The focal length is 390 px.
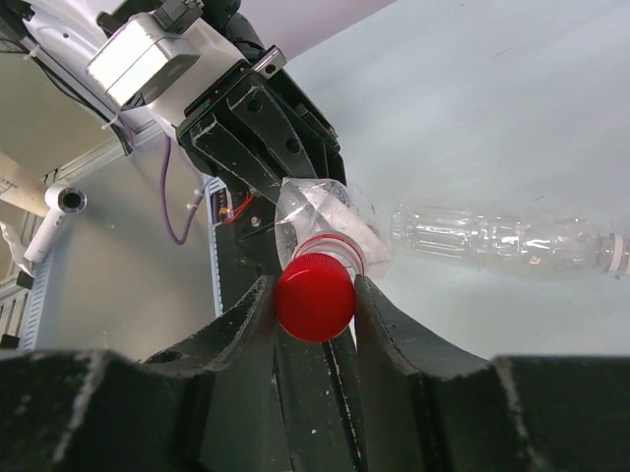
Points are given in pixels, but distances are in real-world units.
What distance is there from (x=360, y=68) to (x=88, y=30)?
39.7 centimetres

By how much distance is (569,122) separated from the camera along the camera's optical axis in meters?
0.432

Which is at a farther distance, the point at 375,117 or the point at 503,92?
the point at 375,117

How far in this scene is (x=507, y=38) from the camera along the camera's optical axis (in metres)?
0.534

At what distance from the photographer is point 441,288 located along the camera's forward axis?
398 millimetres

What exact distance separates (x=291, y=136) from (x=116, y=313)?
0.478 metres

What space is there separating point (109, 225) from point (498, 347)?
0.652m

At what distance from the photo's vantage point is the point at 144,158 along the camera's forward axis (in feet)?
2.480

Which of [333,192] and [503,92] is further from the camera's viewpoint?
[503,92]

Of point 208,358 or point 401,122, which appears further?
point 401,122

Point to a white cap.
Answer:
(619, 258)

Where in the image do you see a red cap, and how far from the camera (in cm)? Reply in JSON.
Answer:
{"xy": [315, 296], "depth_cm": 13.7}

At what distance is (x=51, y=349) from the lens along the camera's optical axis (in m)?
0.586

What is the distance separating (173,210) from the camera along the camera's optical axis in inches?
25.03

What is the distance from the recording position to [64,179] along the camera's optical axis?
0.846 meters

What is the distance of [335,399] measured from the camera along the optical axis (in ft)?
1.261

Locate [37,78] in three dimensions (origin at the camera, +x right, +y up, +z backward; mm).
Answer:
(-789, 449, -1066)

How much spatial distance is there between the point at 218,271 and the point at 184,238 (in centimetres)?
10.1

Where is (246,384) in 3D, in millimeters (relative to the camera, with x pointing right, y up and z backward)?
(-13, -27, -70)
